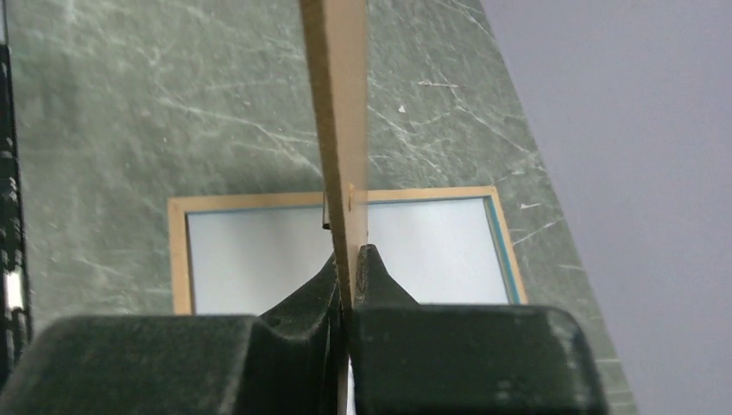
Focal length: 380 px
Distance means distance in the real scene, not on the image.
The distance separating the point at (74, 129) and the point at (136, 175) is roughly 70 mm.
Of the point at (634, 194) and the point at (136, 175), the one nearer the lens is the point at (136, 175).
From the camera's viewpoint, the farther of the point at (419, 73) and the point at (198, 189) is the point at (419, 73).
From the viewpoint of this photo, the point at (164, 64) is 417 mm away.
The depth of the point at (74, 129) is 359 mm.
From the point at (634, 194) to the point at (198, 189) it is 591 mm.
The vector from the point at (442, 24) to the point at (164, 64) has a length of 459 mm.
